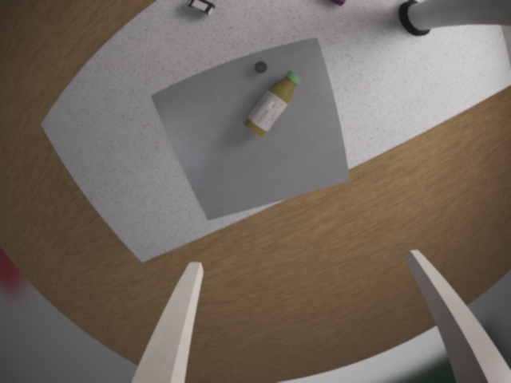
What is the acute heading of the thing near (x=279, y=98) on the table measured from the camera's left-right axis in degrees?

54

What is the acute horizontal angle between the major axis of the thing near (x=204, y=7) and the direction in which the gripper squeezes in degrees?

33

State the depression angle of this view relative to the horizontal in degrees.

63

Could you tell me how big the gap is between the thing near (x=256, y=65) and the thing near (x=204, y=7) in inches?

5.6

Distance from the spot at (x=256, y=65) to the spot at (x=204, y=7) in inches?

6.3

